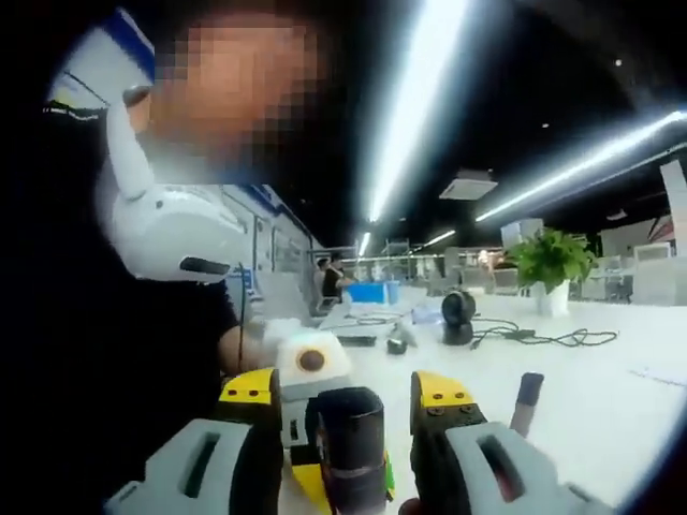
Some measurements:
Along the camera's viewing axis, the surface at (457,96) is 1.74 metres out.
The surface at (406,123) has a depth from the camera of 2.30 metres.
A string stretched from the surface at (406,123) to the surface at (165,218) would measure 2.83 metres.
